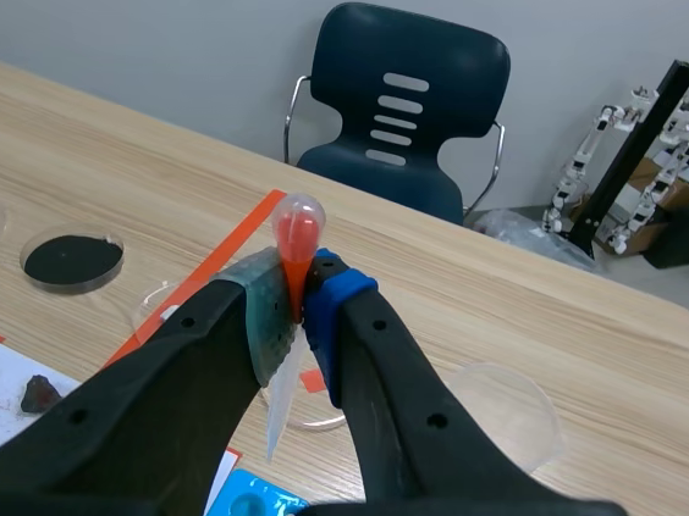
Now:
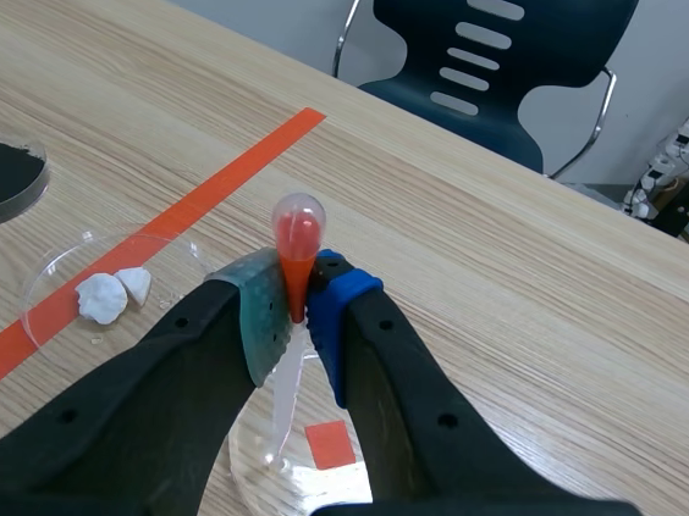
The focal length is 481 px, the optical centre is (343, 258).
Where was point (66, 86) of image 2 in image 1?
[115, 193]
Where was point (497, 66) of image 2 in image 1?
[415, 126]
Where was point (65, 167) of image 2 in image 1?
[131, 247]
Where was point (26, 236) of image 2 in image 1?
[121, 290]
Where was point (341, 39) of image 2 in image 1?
[288, 118]
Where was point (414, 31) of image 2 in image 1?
[346, 105]
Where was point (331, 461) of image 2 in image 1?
[315, 389]
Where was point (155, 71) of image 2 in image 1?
[170, 176]
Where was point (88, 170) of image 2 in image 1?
[145, 247]
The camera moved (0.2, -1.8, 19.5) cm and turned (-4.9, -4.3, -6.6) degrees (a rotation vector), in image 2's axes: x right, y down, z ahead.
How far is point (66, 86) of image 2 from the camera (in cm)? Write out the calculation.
Match in image 1: (115, 193)
Lens distortion: small
Corrected for the turn = (115, 193) rotated by (4.9, 4.3, 6.6) degrees = (165, 130)
Disparity in x = 165 − 66 = 99 px
Pixels from centre = 165 − 343 = -178 px
Depth = (focal length × move right − pixels from centre × move ahead) / disparity = (481 × 0.2 − (-178) × 19.5) / 99 = (96.2 − (-3471)) / 99 = 3567.2 / 99 = 36.0 cm
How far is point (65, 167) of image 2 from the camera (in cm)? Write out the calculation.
Match in image 1: (131, 247)
Lens distortion: small
Corrected for the turn = (131, 247) rotated by (4.9, 4.3, 6.6) degrees = (176, 185)
Disparity in x = 176 − 65 = 111 px
Pixels from centre = 176 − 343 = -167 px
Depth = (focal length × move right − pixels from centre × move ahead) / disparity = (481 × 0.2 − (-167) × 19.5) / 111 = (96.2 − (-3256.5)) / 111 = 3352.7 / 111 = 30.2 cm
